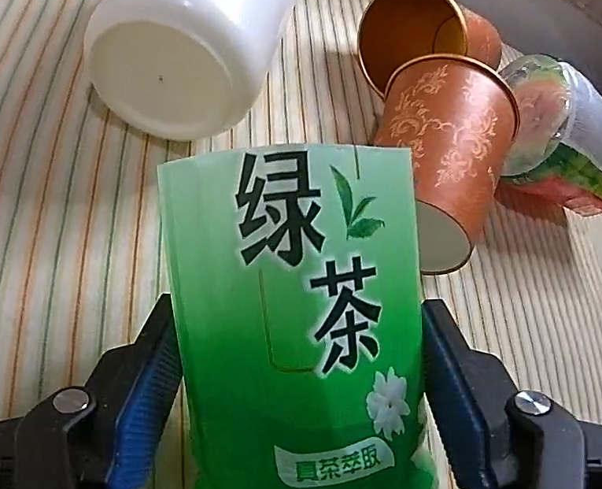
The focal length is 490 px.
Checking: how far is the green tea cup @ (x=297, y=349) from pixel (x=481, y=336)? roughly 16.9 centimetres
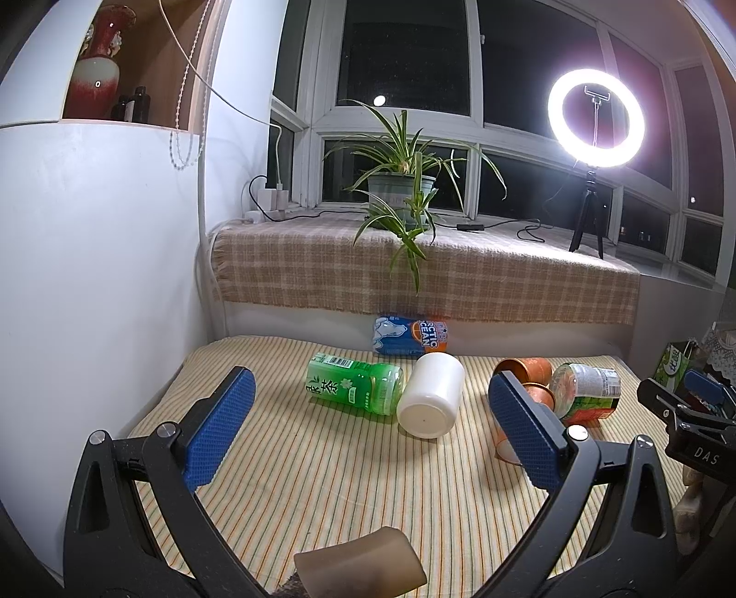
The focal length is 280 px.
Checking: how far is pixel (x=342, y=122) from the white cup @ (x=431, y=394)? roughly 115.0 centimetres
